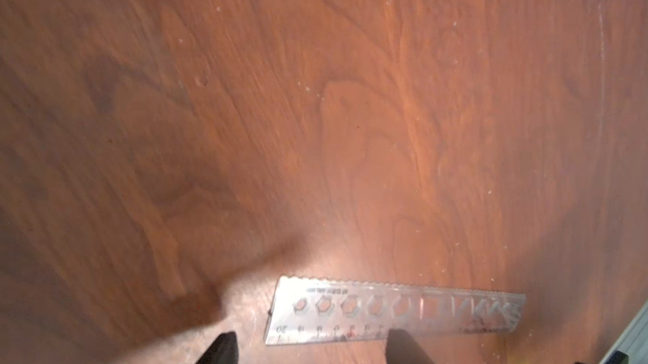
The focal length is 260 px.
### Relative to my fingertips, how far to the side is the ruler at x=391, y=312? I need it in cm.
4.3cm to the right.

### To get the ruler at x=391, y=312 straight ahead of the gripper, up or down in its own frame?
Move down.

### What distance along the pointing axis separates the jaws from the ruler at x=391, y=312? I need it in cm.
4.1cm more.

